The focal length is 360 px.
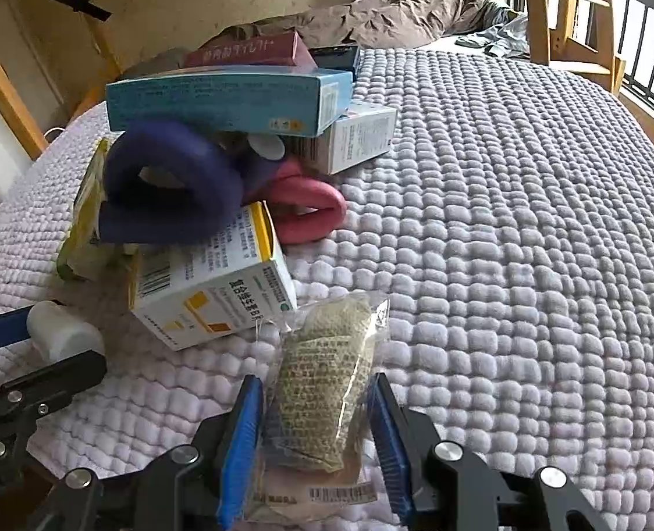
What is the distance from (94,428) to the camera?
5.38 inches

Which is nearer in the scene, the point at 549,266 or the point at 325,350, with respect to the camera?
the point at 325,350

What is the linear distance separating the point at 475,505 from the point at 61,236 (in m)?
0.320

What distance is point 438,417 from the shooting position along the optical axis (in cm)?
12.3

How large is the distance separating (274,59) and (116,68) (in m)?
2.343

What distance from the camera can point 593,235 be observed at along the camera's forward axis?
0.161 metres

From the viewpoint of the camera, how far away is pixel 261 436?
11.2 centimetres

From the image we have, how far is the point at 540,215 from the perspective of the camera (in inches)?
6.90

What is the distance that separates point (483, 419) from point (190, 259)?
13.1 centimetres

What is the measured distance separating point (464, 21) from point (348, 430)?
201.0cm

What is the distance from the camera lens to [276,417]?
0.372 feet

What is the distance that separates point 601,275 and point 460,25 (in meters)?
1.907

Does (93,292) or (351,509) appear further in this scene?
(93,292)

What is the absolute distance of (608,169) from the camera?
194 millimetres

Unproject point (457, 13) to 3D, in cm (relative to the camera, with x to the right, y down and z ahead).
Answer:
(67.6, -133.1, 145.3)

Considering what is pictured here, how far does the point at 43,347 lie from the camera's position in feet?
0.425

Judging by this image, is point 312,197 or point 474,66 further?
point 474,66

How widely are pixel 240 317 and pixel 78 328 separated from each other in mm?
79

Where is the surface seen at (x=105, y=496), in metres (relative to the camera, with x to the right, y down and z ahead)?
(-0.052, 0.052, 0.059)

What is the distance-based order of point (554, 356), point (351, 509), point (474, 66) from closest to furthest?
point (351, 509) → point (554, 356) → point (474, 66)

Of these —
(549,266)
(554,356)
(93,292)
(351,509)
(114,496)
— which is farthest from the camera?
(93,292)

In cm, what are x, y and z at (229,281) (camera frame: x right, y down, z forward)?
(-3.7, 0.6, 13.4)

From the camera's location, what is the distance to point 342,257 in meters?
0.177
